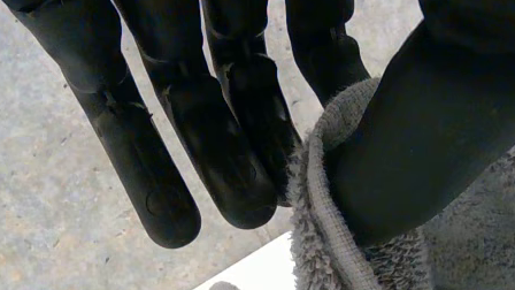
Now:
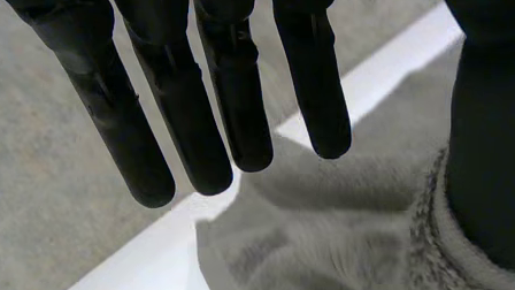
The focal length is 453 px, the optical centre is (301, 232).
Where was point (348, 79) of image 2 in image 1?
hidden
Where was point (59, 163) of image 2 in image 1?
[34, 267]
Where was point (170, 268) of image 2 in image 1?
out of view
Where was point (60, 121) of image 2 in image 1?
[43, 225]
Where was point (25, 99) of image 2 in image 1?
[12, 202]
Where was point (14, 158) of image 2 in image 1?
out of view
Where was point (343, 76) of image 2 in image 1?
hidden
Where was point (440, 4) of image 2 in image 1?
hidden
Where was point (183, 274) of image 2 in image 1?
out of view
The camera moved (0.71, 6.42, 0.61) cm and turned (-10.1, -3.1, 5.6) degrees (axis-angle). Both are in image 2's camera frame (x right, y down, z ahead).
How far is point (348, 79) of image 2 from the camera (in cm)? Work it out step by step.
Match in image 1: hidden, so can't triangulate
Depth by eye ≈ 66.0 cm
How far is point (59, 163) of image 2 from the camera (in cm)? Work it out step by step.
Match in image 1: (34, 267)
Lens distortion: small
Corrected for the turn = (34, 267) rotated by (10.1, 3.1, -5.6) degrees = (67, 211)
Disparity in y = 211 - 163 = 48 px
Pixels from centre = 211 - 232 = -21 px
Depth = (focal length · move down - pixels from centre · move ahead) / disparity = (453 · 6.42 - (-21) · 0.61) / 48 = (2908.26 - (-12.81)) / 48 = 2921.07 / 48 = 60.9 cm
